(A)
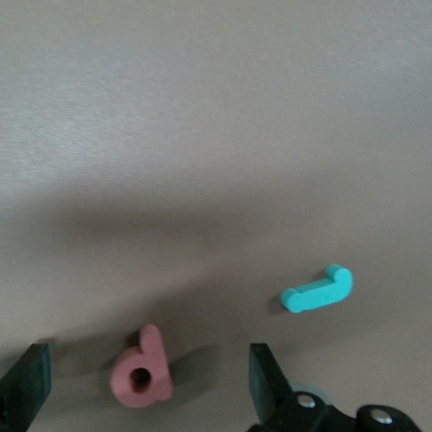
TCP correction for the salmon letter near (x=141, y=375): 0.003 m left, 0.009 m down.
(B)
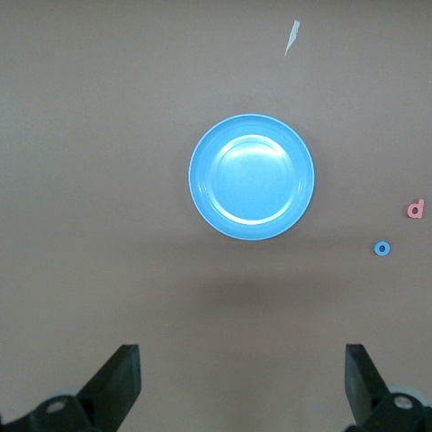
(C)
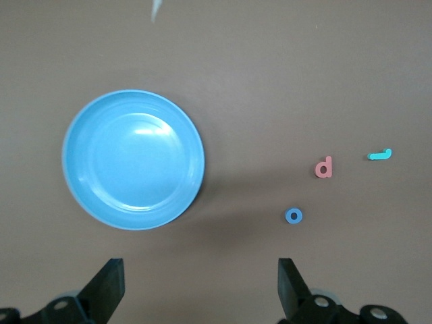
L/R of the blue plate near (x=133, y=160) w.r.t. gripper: Left.
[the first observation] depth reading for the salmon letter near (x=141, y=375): 0.159 m.
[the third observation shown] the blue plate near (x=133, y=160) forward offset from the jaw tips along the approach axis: 0.226 m.
